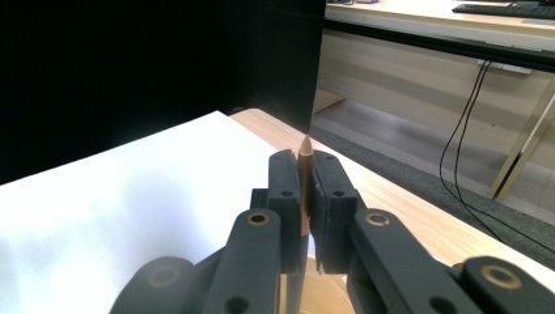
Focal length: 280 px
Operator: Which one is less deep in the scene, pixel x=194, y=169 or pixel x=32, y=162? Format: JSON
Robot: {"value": "pixel x=194, y=169"}
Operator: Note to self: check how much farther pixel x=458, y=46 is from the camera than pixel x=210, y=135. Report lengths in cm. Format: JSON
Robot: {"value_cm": 27.0}
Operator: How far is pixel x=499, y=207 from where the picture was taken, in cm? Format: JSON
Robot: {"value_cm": 130.8}
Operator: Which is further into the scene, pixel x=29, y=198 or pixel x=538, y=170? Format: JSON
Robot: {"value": "pixel x=538, y=170"}
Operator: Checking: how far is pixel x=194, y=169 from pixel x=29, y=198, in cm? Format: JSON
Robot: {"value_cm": 24.6}
